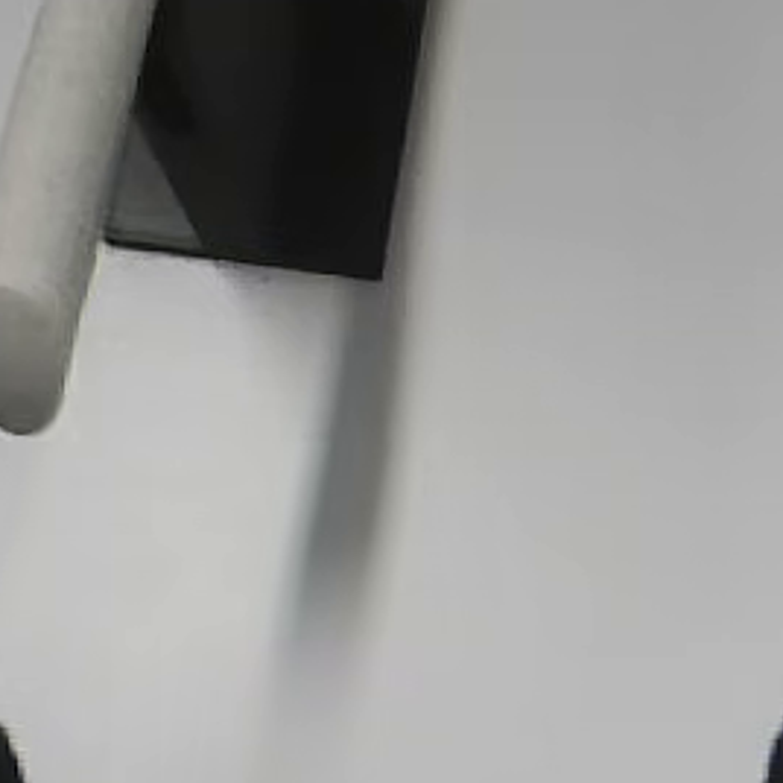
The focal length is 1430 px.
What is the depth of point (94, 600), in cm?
38.0
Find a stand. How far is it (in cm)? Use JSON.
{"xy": [302, 89], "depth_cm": 39.0}
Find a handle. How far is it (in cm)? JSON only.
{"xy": [54, 176], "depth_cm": 24.2}
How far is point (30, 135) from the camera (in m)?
0.24
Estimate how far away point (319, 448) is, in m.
0.38
